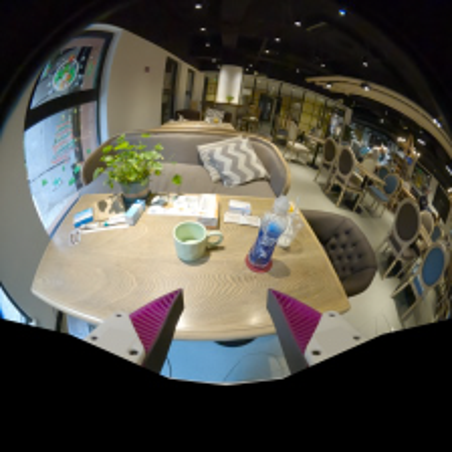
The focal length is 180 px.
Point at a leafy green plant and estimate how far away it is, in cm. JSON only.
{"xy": [126, 164], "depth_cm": 58.5}
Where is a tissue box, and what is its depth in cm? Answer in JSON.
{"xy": [87, 214], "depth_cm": 57.2}
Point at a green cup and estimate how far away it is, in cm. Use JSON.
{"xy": [190, 235], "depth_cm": 56.6}
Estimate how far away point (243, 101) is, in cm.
487.9
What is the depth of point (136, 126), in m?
2.07
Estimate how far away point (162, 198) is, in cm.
76.4
